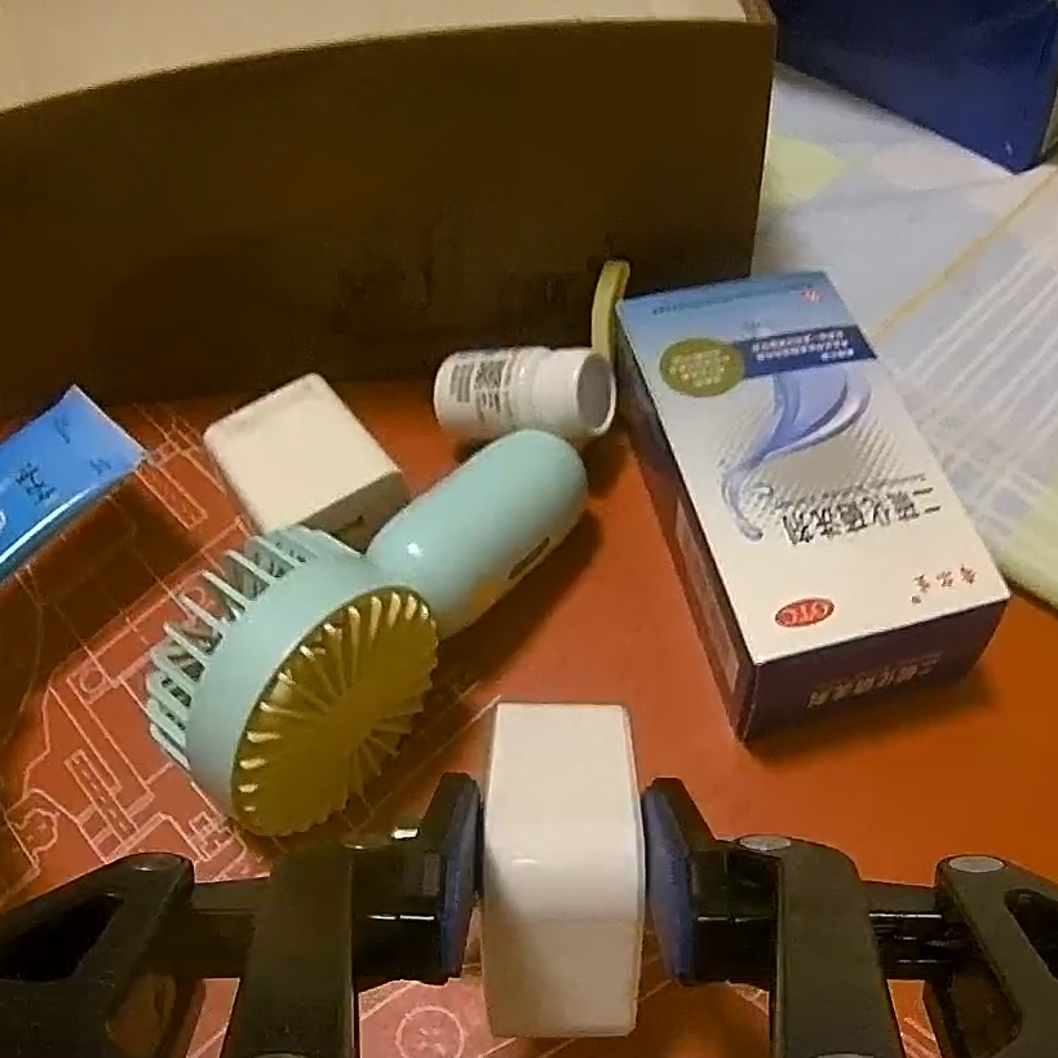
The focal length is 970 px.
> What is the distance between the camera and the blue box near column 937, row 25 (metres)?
I'd say 0.345m.
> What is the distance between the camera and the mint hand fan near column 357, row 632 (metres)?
I'd say 0.187m.
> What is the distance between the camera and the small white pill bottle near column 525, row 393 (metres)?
I'd say 0.261m.
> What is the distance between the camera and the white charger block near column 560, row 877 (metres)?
I'd say 0.117m.
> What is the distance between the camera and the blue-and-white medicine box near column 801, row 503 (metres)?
I'd say 0.221m.
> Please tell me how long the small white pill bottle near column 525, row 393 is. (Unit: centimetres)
About 5.3cm, I think.
